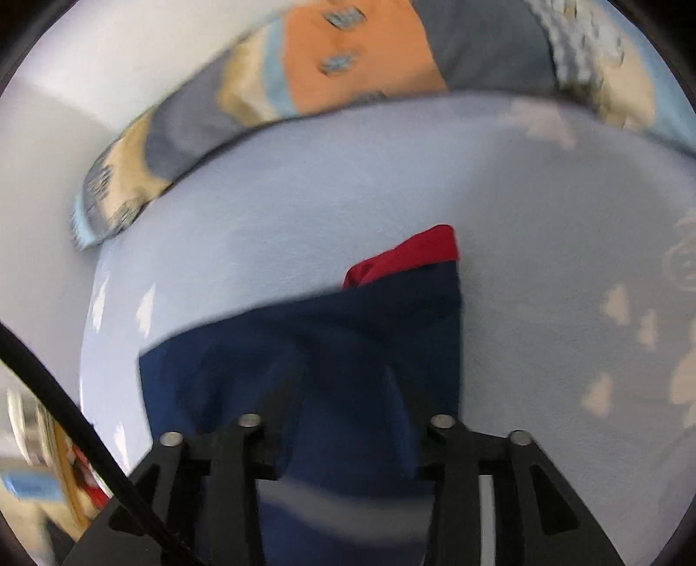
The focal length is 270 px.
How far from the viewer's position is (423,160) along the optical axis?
0.740 ft

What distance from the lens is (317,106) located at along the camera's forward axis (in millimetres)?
255

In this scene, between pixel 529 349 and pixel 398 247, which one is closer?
pixel 529 349

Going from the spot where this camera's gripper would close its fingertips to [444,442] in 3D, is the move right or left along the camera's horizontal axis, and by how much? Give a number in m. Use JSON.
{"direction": "right", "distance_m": 0.029}

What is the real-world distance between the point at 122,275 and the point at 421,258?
0.643m

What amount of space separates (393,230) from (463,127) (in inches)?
5.68

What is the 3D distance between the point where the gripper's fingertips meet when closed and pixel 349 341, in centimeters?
6.4

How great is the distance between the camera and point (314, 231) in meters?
0.254

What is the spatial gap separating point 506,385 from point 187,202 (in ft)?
1.656

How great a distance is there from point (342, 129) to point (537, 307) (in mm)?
280

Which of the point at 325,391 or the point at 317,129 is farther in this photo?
the point at 317,129

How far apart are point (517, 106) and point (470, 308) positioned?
245 mm

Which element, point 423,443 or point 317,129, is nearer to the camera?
point 423,443

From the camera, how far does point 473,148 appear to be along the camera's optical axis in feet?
0.680

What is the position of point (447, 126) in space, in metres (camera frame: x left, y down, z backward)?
(-0.109, -0.182, -0.223)

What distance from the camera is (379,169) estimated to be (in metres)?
0.242

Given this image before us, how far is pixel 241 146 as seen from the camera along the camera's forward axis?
356mm

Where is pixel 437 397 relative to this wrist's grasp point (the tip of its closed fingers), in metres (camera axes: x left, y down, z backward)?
(-0.062, 0.030, -0.034)

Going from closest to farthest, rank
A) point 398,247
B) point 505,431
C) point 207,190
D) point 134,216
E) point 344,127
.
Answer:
point 505,431
point 398,247
point 344,127
point 207,190
point 134,216

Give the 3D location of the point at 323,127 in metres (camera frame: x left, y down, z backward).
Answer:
(0.027, -0.218, -0.290)

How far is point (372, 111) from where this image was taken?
0.871 ft

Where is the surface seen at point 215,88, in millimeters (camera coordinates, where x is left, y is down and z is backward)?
(176, -287, -247)

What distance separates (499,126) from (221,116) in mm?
341

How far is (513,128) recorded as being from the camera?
0.193 meters

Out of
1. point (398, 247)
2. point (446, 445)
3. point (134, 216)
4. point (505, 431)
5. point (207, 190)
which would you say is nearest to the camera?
point (446, 445)

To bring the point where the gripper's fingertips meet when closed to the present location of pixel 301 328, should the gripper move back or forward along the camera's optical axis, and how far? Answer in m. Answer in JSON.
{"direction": "forward", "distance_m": 0.080}

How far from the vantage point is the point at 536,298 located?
161 millimetres
